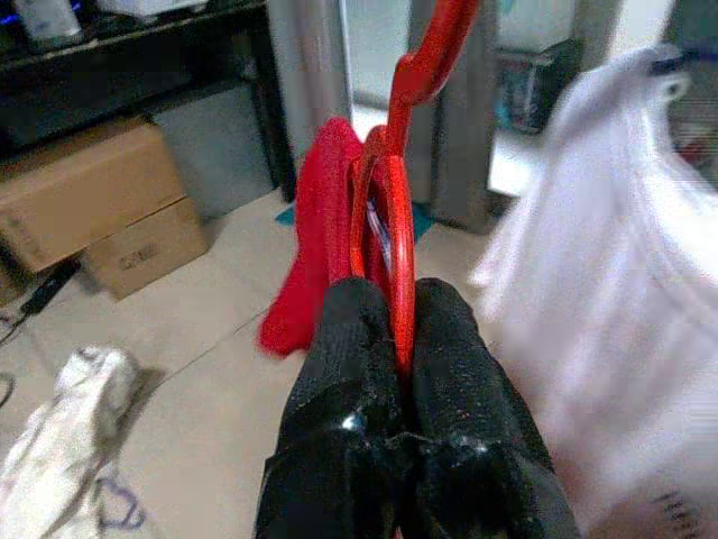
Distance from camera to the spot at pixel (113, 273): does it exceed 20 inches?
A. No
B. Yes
B
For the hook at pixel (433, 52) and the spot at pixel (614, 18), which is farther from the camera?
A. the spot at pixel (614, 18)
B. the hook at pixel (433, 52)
A
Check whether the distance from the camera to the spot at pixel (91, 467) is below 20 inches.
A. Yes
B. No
B
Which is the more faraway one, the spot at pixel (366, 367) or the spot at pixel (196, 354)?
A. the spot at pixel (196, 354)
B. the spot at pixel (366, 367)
A
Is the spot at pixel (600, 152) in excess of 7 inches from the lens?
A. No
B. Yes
B
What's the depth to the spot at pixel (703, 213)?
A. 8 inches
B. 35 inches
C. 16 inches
A
